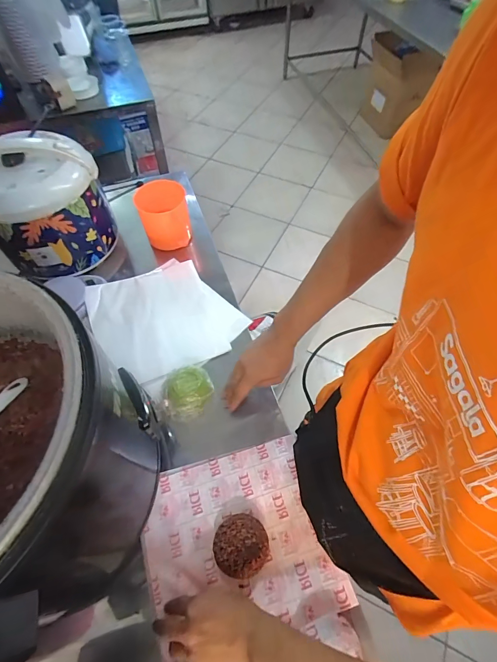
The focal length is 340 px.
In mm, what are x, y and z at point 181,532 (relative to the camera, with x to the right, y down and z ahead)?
(-103, 311, 525)

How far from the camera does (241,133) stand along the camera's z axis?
2.54 meters

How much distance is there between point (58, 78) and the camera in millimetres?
1218

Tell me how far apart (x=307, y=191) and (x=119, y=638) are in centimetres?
231.5

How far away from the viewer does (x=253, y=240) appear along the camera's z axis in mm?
2103

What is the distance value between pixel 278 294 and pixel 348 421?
4.958 ft

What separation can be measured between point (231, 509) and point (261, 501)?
0.05 m

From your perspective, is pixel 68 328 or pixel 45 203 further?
pixel 45 203

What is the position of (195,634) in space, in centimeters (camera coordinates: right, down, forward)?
(-6.1, 34.9, 39.3)

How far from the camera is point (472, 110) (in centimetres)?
21.6

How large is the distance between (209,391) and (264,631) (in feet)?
1.11

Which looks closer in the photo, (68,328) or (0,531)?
(0,531)

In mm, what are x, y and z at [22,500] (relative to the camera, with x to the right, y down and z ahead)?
(-176, 133, 266)

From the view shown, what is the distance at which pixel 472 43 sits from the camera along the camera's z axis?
218mm

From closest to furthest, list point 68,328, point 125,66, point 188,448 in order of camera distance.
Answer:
point 68,328 → point 188,448 → point 125,66

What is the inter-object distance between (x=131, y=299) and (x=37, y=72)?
1.29 m

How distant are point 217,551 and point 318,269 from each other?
0.43 m

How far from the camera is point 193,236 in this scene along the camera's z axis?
85.1 cm

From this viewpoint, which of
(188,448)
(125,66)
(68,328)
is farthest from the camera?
(125,66)

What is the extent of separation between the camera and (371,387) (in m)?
0.39

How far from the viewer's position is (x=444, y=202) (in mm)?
247

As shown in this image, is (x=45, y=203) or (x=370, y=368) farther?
(x=45, y=203)

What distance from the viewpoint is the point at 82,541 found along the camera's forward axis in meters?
0.41
